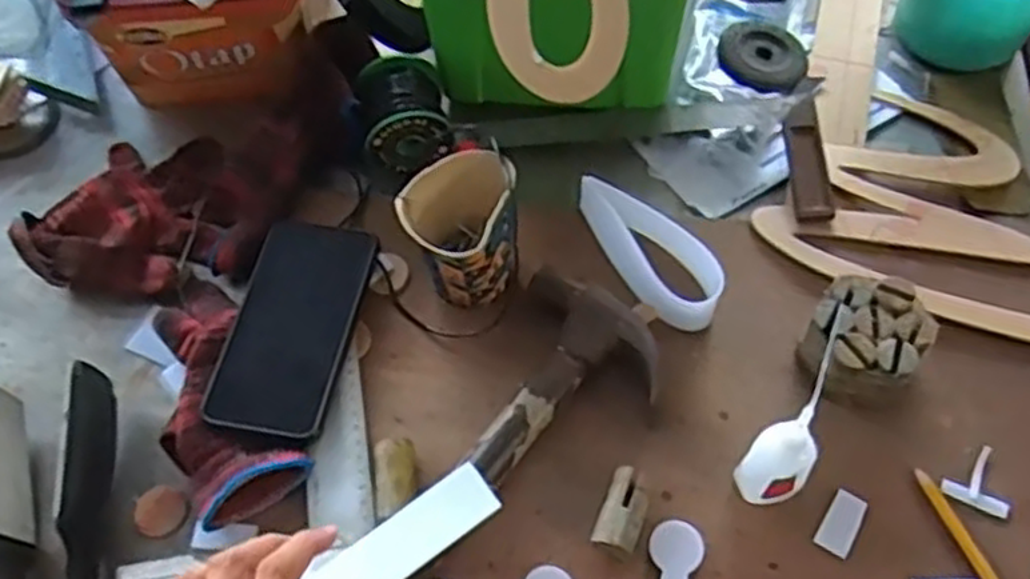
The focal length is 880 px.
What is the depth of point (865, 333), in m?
0.544
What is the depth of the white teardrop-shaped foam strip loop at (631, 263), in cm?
63.3
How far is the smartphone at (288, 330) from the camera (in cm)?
59.9
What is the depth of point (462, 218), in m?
0.566
